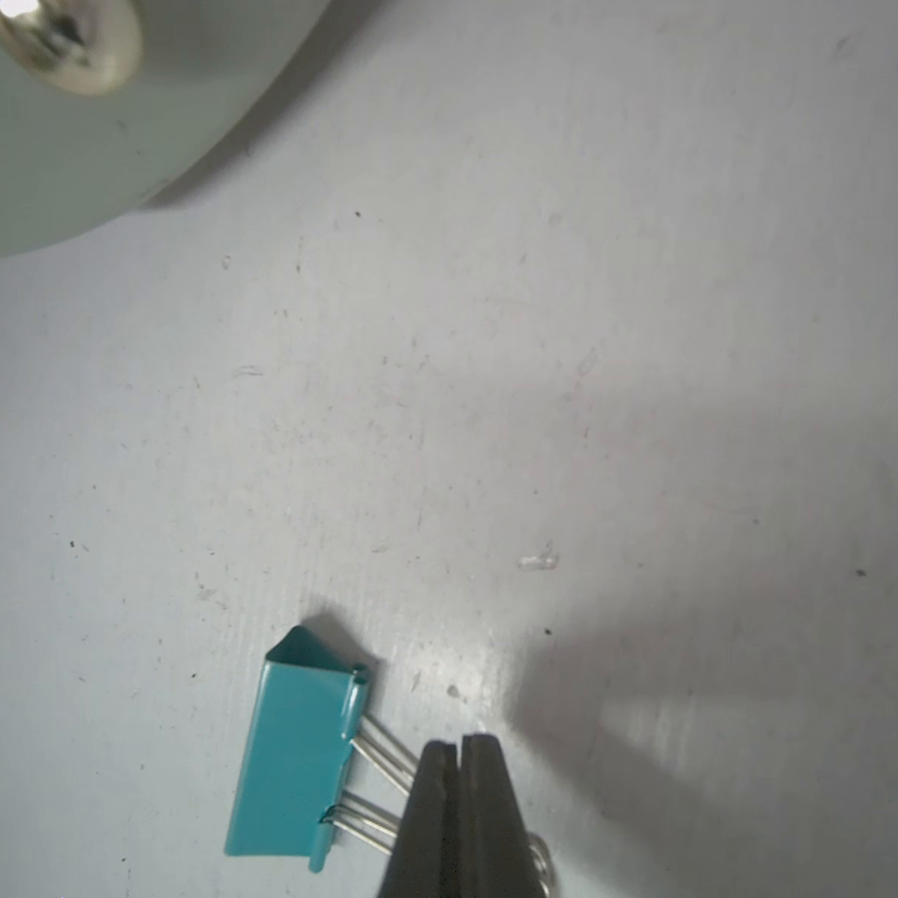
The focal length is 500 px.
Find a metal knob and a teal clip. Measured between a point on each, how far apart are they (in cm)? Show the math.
Metal knob: pixel (74, 42), depth ~ 7.2 cm
Teal clip: pixel (313, 687), depth ~ 11.7 cm
Offset in the image plane ~ 10.8 cm
Depth offset = 11.7 - 7.2 = 4.5 cm
Distance = sqrt(offset in the image plane**2 + depth offset**2) = sqrt(10.8**2 + 4.5**2) = 11.7 cm
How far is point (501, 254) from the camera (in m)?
0.097
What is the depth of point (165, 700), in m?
0.158
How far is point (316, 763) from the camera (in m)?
0.119
